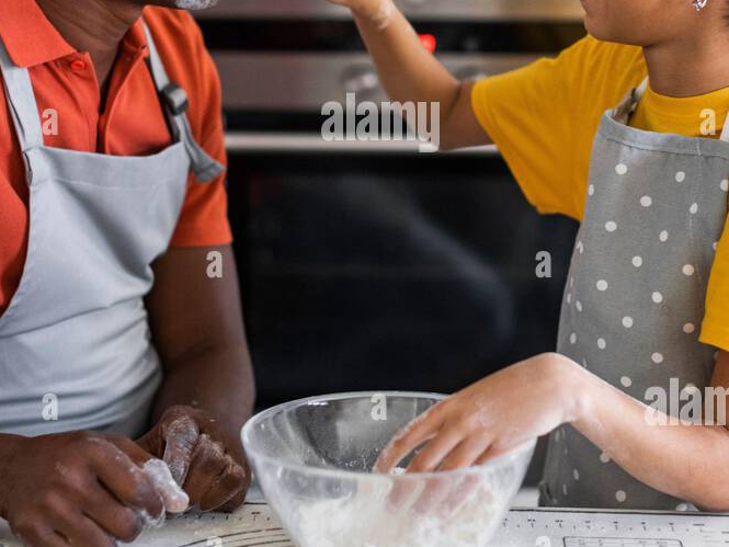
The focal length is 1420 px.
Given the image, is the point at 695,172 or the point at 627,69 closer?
the point at 695,172

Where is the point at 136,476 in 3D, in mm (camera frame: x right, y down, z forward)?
(-159, 141, 1004)

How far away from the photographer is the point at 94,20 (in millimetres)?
1398

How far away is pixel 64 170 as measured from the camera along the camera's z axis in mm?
1306

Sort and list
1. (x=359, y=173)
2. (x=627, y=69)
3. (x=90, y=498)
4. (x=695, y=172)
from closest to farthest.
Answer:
(x=90, y=498) → (x=695, y=172) → (x=627, y=69) → (x=359, y=173)

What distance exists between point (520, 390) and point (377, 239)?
1.27 metres

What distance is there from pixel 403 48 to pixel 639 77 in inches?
10.6

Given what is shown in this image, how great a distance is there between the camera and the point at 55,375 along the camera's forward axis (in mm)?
1334

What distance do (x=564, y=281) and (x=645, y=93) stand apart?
90 cm

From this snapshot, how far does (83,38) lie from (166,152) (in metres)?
0.14

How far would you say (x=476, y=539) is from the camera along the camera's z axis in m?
0.95

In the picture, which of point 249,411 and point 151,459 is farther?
point 249,411

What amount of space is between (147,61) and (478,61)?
85 cm

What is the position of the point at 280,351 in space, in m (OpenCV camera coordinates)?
(-0.13, 0.12, 2.27)

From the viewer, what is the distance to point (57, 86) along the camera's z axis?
4.42 feet

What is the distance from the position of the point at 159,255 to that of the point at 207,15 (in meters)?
0.81

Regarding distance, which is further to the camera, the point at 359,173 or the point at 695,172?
the point at 359,173

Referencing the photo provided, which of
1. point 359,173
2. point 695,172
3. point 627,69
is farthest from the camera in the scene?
point 359,173

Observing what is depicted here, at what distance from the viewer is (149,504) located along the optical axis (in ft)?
3.29

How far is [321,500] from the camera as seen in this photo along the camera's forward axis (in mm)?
936

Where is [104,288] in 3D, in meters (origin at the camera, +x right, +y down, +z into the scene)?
(-0.25, 0.01, 1.37)

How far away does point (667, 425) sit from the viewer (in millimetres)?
1075

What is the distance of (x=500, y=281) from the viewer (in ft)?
7.34
